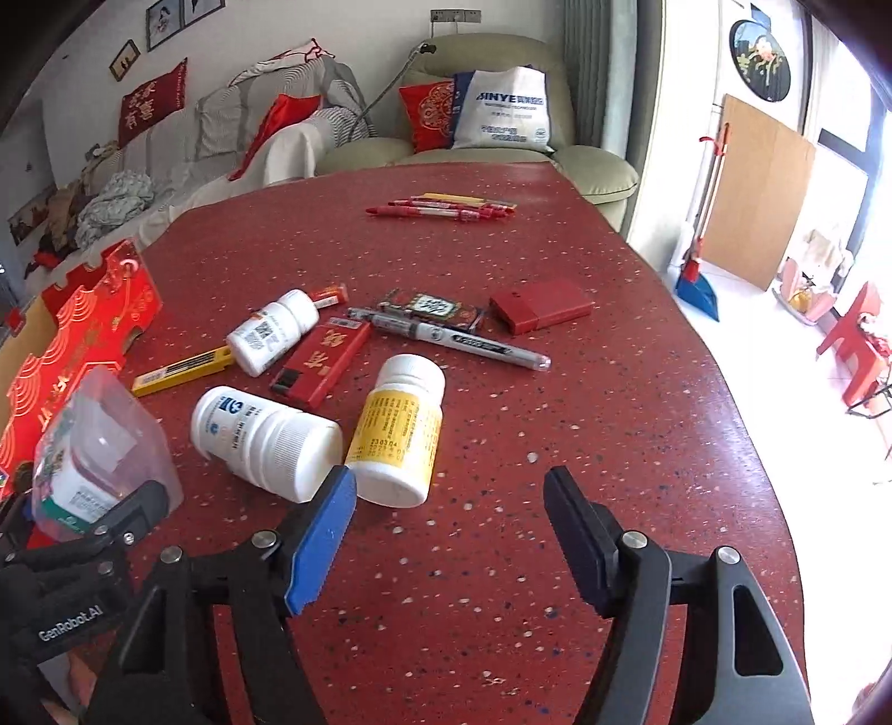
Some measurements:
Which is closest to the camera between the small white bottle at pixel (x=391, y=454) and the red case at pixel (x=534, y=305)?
the small white bottle
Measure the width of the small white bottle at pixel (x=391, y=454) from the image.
3.3 cm
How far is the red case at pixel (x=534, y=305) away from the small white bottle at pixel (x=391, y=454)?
14.3 cm
